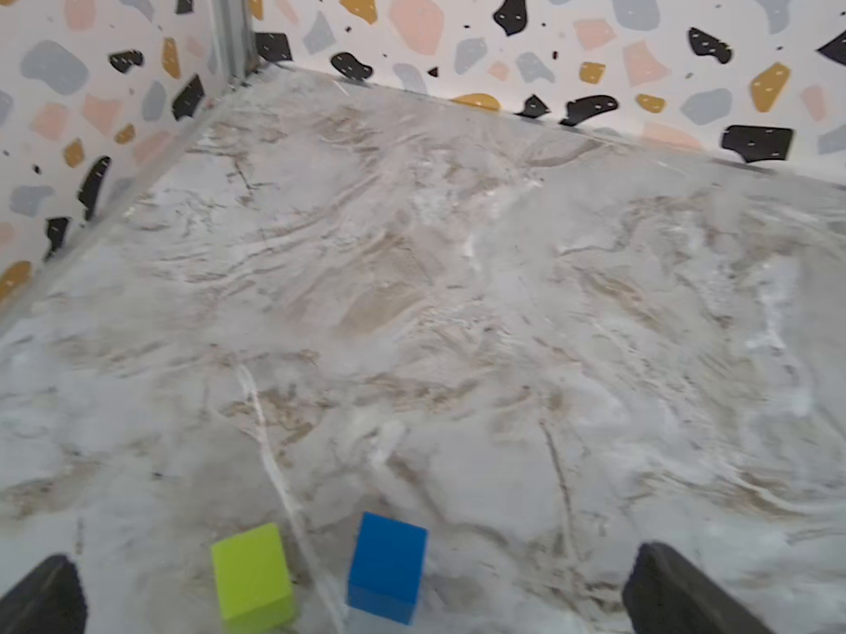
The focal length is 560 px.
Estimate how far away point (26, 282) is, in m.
0.46
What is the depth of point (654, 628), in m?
0.09
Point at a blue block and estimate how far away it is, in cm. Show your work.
Location: (390, 548)
Endpoints: (353, 560), (421, 576)
Span in pixels = √((421 - 353)² + (576 - 560)²) = 70 px
Real span ≈ 2.9 cm
Distance from the camera = focal length × real span / span in pixels = 560 × 2.9 / 70 = 23.2 cm
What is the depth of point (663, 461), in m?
0.30
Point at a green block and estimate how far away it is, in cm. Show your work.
Location: (251, 562)
Endpoints: (217, 590), (288, 573)
Span in pixels = √((288 - 217)² + (590 - 573)²) = 73 px
Real span ≈ 3.0 cm
Distance from the camera = focal length × real span / span in pixels = 560 × 3.0 / 73 = 23.0 cm
